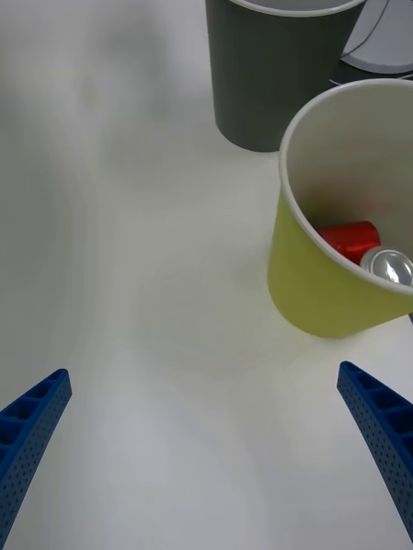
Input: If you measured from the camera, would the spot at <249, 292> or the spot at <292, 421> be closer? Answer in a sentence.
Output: Between the spot at <249, 292> and the spot at <292, 421>, the one closer to the camera is the spot at <292, 421>.
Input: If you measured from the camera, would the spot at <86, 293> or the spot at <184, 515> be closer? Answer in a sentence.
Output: Between the spot at <86, 293> and the spot at <184, 515>, the one closer to the camera is the spot at <184, 515>.
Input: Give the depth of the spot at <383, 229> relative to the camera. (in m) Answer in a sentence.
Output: The spot at <383, 229> lies at roughly 0.455 m from the camera.
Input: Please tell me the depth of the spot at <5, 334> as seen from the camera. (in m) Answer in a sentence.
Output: The camera sees the spot at <5, 334> at a depth of 0.459 m.
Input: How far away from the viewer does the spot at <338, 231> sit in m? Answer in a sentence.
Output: Measured from the camera, the spot at <338, 231> is 0.453 m away.
